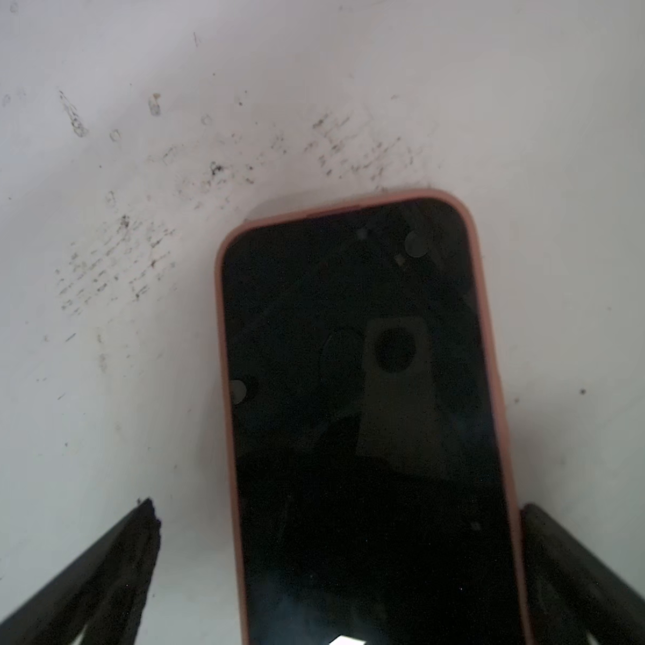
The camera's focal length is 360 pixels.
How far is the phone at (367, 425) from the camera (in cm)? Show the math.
Physical size: about 7.4 cm
Opposite edges: (227, 439), (503, 413)
Size in the image = sqrt((503 - 227)^2 + (439 - 413)^2) = 277 px
Depth = focal length * physical size / size in the image = 360 * 7.4 / 277 = 9.6 cm
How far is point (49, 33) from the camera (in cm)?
13.8
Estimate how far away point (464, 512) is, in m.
0.090
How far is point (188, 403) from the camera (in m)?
0.116
